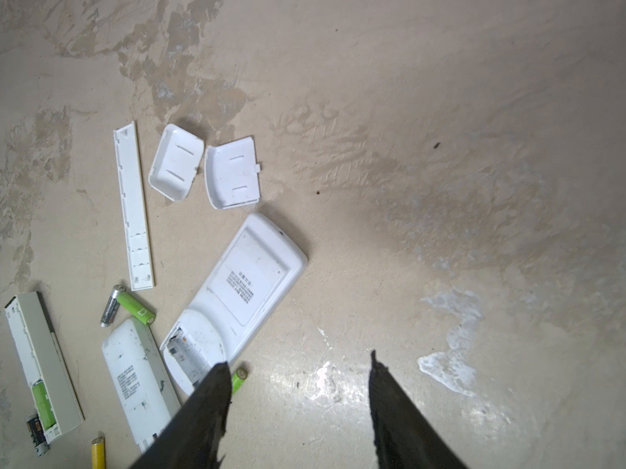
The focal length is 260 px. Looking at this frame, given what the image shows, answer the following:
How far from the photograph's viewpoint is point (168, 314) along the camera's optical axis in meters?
0.24

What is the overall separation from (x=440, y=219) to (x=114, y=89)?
0.32 meters

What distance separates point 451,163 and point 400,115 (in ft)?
0.14

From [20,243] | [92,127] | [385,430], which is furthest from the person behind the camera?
[20,243]

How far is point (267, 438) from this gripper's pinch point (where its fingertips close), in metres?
0.15

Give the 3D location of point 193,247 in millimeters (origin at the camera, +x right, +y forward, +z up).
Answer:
(-105, 226, -11)

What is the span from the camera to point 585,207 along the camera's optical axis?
0.15m

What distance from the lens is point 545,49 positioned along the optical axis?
0.15 m

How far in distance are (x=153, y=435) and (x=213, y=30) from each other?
1.080ft

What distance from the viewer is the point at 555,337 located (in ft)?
0.49

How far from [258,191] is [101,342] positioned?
234 mm

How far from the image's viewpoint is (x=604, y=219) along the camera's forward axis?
0.14 m

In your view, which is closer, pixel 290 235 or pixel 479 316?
pixel 479 316

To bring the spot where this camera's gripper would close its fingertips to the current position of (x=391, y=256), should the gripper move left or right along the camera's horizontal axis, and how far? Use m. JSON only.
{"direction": "right", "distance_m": 0.057}

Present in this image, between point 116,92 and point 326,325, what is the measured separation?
0.29 meters

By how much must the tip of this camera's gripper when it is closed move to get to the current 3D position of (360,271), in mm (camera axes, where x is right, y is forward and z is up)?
(38, 87, 26)

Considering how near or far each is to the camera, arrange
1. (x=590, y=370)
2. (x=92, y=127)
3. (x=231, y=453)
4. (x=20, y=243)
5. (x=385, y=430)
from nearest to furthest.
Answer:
(x=385, y=430), (x=590, y=370), (x=231, y=453), (x=92, y=127), (x=20, y=243)

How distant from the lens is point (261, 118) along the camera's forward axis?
0.20 metres

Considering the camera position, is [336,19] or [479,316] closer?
[479,316]

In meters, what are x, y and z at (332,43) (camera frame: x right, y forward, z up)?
(0.014, 0.186, 0.126)

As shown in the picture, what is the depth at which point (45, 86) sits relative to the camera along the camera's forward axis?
29.3cm

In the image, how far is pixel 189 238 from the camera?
22.7 centimetres

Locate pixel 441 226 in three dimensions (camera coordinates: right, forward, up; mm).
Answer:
(78, 167, 5)

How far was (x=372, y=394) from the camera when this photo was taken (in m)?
0.09

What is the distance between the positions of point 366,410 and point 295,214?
0.441 ft

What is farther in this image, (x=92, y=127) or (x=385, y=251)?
(x=92, y=127)

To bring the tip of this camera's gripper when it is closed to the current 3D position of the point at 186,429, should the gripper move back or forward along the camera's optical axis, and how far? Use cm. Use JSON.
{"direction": "back", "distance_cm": 3.1}
